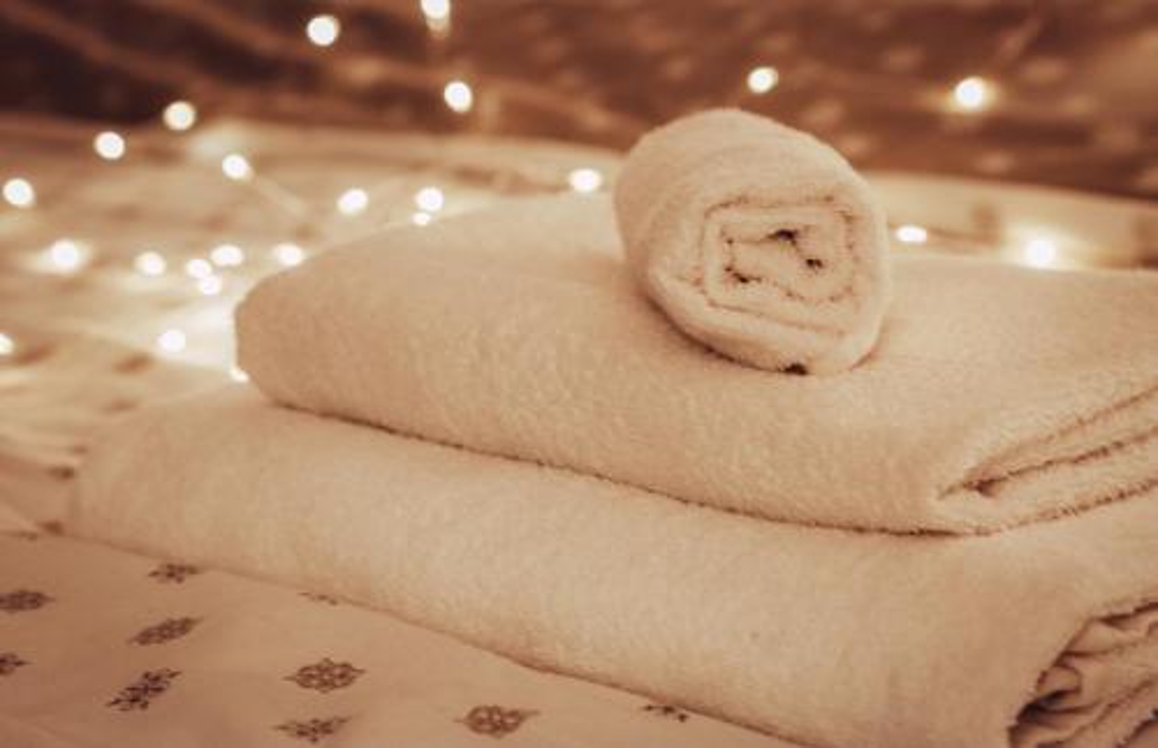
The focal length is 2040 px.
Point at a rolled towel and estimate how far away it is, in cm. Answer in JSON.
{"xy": [756, 242], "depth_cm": 80.3}
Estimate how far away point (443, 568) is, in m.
0.842
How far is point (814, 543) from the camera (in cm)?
77.5
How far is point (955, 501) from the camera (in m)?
0.746
